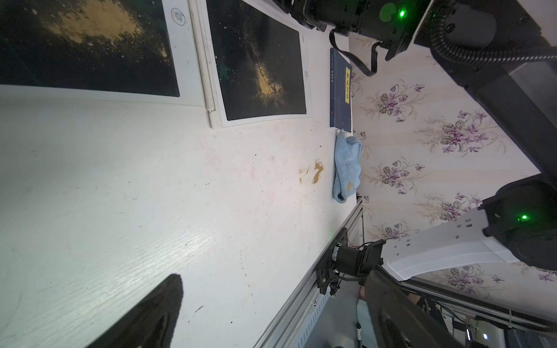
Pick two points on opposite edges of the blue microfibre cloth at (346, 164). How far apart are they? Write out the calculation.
Physical size ≈ 17.1 cm
Edges: (345, 200), (348, 137)
Size in pixels = √((348 − 345)² + (200 − 137)²) = 63 px
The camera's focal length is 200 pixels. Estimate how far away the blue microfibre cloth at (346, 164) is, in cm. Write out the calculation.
Distance = focal length × physical size / size in pixels = 200 × 17.1 / 63 = 54.3 cm
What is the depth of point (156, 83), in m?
0.176
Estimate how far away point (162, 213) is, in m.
0.182
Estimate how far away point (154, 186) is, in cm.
17.6
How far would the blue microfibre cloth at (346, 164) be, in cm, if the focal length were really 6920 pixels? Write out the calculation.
Distance = focal length × physical size / size in pixels = 6920 × 17.1 / 63 = 1878.3 cm
